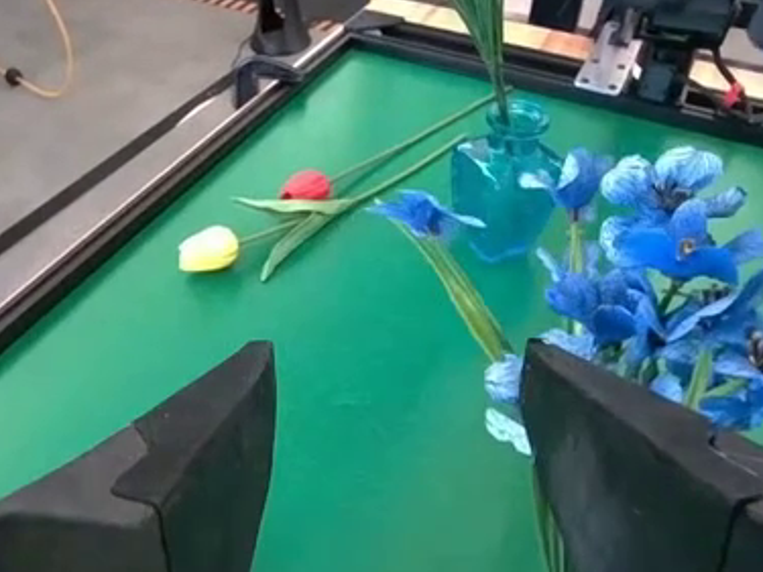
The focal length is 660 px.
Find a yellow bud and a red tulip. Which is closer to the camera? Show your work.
Yellow bud: pixel (208, 249), depth ≈ 52.2 cm
Red tulip: pixel (308, 186), depth ≈ 58.8 cm
Depths: 52.2 < 58.8
Closer to the camera: yellow bud
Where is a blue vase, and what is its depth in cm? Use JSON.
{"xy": [493, 157], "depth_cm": 48.9}
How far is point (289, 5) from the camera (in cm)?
265.7
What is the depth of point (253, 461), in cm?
8.7
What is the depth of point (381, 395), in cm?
45.2
